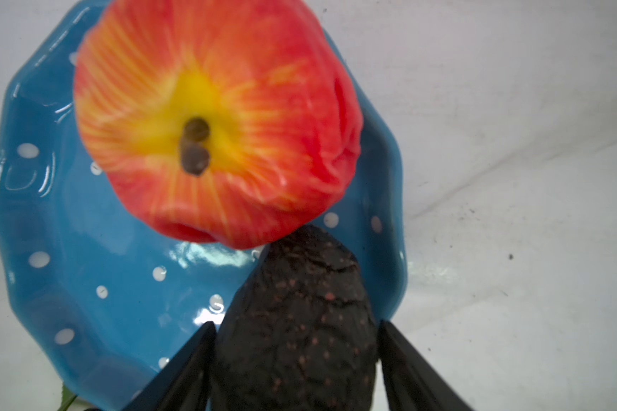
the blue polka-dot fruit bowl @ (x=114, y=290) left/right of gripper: left
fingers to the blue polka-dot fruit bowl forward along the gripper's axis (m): 0.032
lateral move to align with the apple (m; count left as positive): +0.015
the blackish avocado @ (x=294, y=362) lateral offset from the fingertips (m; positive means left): +0.001
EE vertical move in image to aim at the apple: up
